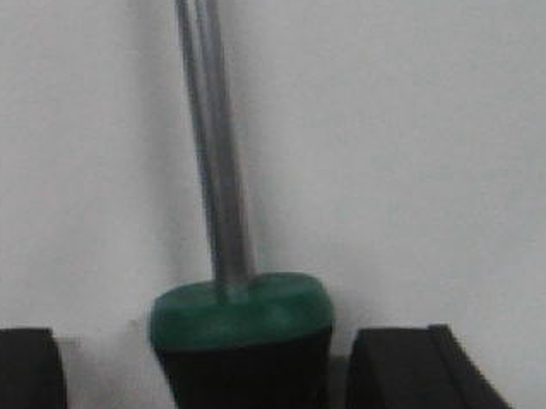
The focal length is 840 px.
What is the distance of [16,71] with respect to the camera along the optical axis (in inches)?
4.96

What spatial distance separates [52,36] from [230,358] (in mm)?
57

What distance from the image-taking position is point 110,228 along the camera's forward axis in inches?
5.12

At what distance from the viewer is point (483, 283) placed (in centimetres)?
13.9

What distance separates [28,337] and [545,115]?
0.087m

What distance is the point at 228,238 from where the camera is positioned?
4.60 inches

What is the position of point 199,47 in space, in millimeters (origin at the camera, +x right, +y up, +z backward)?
(-10, 22, -114)

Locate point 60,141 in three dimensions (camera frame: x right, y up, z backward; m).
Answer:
(-0.033, 0.010, -0.128)

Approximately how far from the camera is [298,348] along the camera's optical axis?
0.354 feet

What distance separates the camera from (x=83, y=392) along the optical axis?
132 mm

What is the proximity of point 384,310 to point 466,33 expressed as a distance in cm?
4.6

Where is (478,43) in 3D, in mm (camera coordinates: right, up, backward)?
(32, 25, -136)

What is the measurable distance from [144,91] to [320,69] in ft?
0.091

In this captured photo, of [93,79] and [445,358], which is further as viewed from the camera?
[93,79]

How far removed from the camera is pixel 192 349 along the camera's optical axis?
0.106m

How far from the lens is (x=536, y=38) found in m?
0.137

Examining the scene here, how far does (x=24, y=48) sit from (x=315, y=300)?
5.8cm

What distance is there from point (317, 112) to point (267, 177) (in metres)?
0.013

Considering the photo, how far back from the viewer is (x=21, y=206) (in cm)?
12.8

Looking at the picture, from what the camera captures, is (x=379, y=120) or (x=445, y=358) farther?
(x=379, y=120)
